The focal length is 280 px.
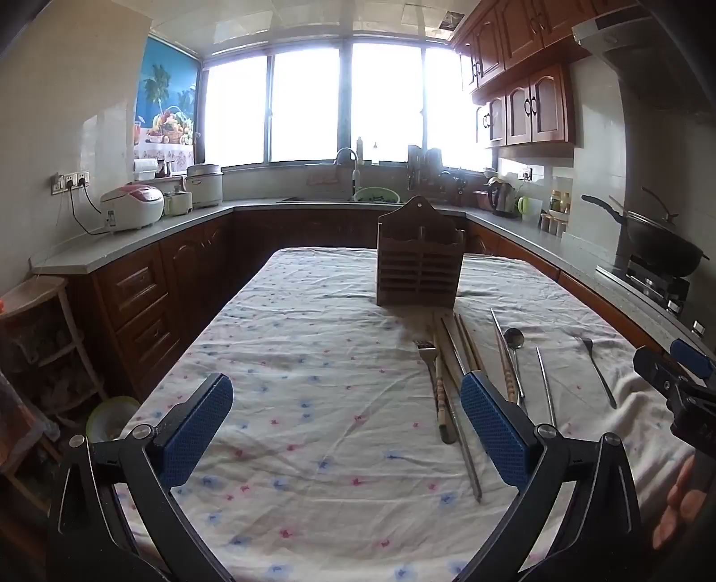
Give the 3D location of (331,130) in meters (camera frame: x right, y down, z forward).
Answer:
(-0.105, -1.361, 2.014)

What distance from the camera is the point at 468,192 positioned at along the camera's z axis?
181.6 cm

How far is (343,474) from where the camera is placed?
0.621ft

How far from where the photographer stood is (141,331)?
848mm

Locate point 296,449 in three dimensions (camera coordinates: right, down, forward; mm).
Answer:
(-41, 136, 211)

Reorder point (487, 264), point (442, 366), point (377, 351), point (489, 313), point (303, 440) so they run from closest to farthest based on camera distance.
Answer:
point (303, 440) < point (442, 366) < point (377, 351) < point (489, 313) < point (487, 264)

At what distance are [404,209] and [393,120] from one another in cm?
196.6

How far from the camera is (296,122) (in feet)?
6.564

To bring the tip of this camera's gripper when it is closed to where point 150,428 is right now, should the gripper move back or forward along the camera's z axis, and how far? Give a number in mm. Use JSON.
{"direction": "back", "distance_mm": 68}

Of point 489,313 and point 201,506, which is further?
point 489,313

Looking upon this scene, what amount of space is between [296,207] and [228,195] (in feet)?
3.158

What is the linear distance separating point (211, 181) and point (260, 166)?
0.590m

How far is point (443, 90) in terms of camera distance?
1773 millimetres

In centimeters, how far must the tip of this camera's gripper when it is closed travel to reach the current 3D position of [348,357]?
21.4

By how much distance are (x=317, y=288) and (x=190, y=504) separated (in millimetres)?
433

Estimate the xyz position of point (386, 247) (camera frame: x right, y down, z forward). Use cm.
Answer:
(6.8, -7.4, 43.4)

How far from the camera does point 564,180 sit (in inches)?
43.43

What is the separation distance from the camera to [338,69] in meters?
1.774

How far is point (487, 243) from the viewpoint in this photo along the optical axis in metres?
1.211

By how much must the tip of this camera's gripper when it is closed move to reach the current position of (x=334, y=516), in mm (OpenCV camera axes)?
(-7, 128, 23)

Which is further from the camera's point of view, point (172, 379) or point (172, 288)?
point (172, 288)

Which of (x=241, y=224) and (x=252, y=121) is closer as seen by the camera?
(x=241, y=224)

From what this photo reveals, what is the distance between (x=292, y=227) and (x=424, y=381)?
1453 millimetres

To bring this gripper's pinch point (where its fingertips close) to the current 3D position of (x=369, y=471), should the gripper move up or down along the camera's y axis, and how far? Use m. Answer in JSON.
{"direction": "down", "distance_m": 0.110}

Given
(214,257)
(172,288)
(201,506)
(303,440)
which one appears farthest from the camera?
(214,257)

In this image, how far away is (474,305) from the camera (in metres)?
0.477

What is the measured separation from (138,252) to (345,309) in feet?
2.854
